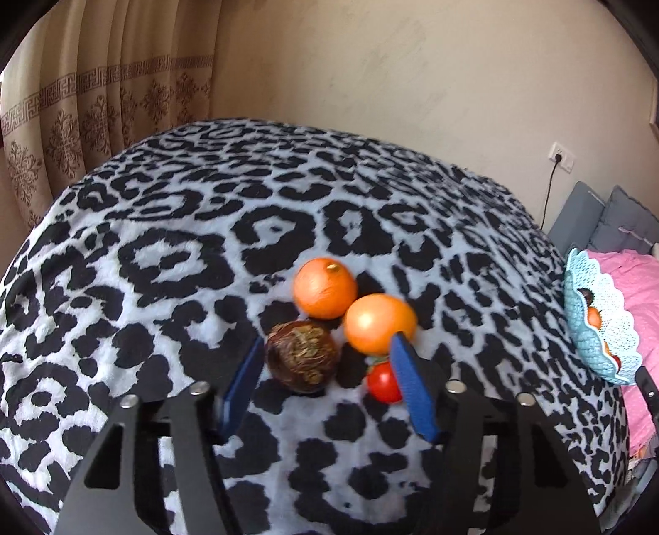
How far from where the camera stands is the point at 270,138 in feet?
1.15

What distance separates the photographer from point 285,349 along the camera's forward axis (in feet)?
0.41

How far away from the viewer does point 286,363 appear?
4.79 inches

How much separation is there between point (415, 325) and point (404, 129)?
3.033 feet

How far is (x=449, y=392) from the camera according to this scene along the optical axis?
0.07 meters

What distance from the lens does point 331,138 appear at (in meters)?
0.39

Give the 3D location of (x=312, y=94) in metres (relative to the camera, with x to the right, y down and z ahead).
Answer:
(-0.061, -0.649, 0.801)

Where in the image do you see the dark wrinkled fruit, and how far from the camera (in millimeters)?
[302, 356], 123 millimeters

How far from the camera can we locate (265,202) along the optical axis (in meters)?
0.23

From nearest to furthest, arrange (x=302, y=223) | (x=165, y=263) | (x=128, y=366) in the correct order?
1. (x=128, y=366)
2. (x=165, y=263)
3. (x=302, y=223)

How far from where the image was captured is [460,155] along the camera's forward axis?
864 mm

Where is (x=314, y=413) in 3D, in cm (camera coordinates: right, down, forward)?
(-0.8, 7.9, 12.1)

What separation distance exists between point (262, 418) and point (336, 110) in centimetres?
98.6

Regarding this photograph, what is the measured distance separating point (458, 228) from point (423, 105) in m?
0.77

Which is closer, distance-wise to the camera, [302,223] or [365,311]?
[365,311]

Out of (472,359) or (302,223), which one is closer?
(472,359)

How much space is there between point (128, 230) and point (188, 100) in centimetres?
96.2

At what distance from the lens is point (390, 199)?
0.929ft
